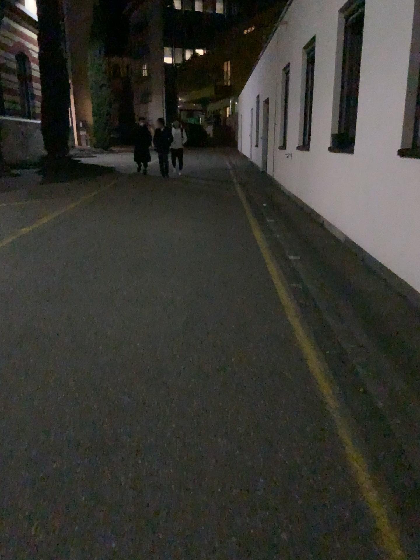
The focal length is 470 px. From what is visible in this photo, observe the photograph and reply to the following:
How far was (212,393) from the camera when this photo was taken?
8.55 ft

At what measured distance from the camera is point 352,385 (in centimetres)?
269

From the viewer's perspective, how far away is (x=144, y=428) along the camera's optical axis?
2285mm

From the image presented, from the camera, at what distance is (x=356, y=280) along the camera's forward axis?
431 cm

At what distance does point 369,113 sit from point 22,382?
372 centimetres

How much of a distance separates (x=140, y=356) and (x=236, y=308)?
43.1 inches

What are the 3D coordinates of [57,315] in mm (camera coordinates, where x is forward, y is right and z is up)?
(3650, -1192, -322)

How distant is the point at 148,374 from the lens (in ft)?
9.20

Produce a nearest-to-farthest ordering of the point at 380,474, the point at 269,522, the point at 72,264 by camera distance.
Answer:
1. the point at 269,522
2. the point at 380,474
3. the point at 72,264

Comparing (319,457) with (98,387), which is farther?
(98,387)

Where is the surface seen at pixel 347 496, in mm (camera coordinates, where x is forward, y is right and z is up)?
(1883, 561, -900)

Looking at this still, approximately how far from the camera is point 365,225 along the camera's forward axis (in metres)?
4.72

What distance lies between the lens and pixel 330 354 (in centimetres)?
307

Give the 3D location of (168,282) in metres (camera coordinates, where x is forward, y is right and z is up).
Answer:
(4.43, -0.39, -0.08)

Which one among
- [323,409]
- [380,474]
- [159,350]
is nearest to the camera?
[380,474]

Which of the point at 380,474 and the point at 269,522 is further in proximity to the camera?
the point at 380,474

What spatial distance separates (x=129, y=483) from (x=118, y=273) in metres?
2.92

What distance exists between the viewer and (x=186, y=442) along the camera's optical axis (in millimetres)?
2197

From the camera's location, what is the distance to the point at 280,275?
461cm

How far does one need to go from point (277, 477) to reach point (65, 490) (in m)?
0.88

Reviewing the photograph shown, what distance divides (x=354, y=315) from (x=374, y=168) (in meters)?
1.65

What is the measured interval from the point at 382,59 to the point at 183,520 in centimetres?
394

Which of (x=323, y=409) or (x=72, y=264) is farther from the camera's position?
(x=72, y=264)
